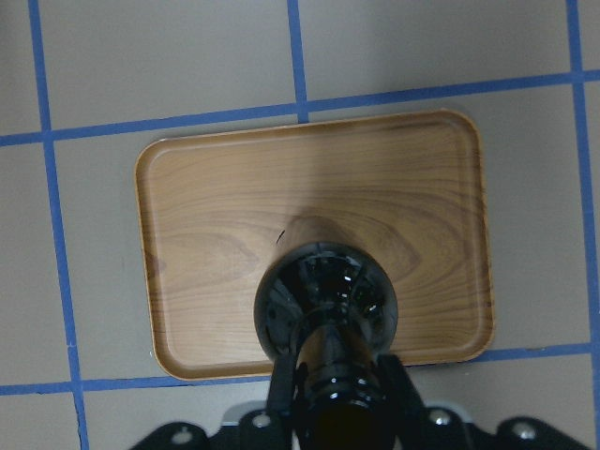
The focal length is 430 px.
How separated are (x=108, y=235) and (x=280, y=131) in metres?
0.190

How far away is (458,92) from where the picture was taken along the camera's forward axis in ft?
1.261

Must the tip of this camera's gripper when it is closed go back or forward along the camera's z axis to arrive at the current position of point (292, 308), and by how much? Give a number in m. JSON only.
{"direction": "forward", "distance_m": 0.045}

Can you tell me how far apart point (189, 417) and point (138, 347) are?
0.083m

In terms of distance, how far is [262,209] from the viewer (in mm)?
398

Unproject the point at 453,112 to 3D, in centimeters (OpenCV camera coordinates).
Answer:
(13.1, -9.8, 38.0)

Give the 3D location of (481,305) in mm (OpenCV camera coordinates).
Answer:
(160, 73, 391)

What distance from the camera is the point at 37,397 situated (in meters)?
0.422

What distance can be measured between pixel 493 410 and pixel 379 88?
311 millimetres

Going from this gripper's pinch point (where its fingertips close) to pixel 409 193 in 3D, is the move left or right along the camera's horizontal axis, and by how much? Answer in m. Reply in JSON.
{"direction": "right", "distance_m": 0.083}

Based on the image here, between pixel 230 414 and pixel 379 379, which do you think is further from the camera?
pixel 230 414

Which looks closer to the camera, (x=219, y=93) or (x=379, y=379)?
(x=379, y=379)

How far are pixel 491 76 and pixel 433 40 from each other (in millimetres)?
60

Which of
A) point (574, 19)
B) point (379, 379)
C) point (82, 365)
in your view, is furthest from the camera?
point (82, 365)

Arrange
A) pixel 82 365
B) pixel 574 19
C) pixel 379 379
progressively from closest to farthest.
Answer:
pixel 379 379 < pixel 574 19 < pixel 82 365

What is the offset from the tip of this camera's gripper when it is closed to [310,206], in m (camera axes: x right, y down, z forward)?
(-0.006, -0.074, 0.235)

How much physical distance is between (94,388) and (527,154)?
0.458 metres

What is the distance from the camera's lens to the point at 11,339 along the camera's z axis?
16.54 inches

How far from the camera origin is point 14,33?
1.327ft

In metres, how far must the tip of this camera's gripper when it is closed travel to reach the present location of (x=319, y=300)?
0.047

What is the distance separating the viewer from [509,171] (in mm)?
386

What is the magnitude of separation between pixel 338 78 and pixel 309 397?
31.8cm

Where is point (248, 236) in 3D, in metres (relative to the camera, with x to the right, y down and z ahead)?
(-0.051, 0.012, 0.400)

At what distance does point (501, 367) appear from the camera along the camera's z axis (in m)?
0.395

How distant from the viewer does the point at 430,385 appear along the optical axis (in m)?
0.399

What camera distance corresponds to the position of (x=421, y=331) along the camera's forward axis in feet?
1.297

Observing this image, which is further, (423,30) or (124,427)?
(124,427)
